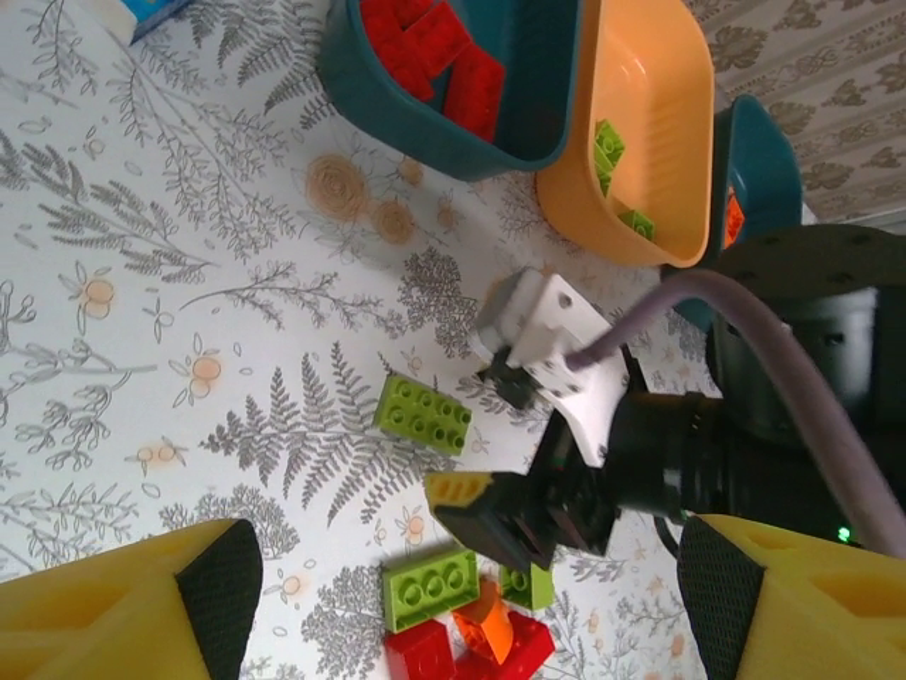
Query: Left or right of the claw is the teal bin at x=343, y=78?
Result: Left
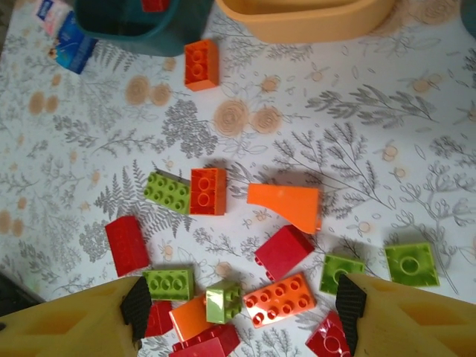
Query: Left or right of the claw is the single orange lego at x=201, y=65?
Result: Left
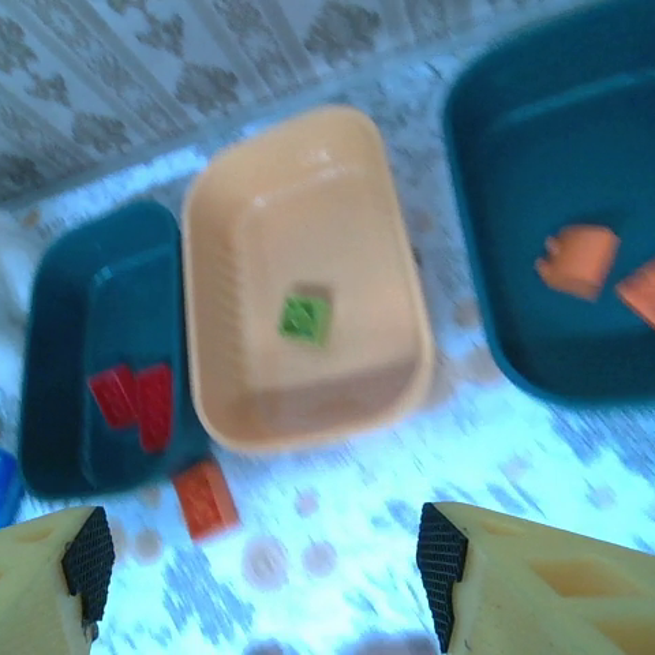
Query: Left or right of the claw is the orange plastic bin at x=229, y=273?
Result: Left
